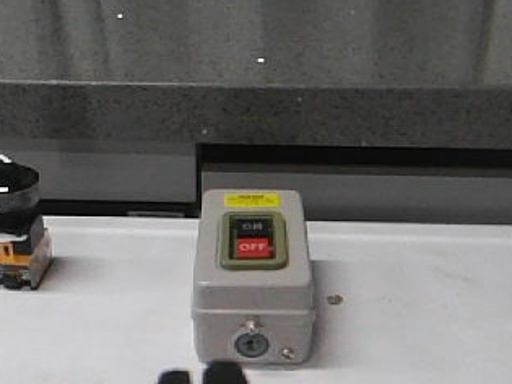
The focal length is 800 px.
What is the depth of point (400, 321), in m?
0.433
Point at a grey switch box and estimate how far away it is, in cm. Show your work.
Position in the image: (254, 280)
Opposite edges: (194, 276), (311, 276)
Size in pixels = 311 − 194 = 117 px
Real size ≈ 5.6 cm
Distance = focal length × real size ÷ size in pixels = 800 × 5.6 ÷ 117 = 38.3 cm
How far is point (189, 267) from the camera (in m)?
0.487
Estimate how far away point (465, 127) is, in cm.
48.5
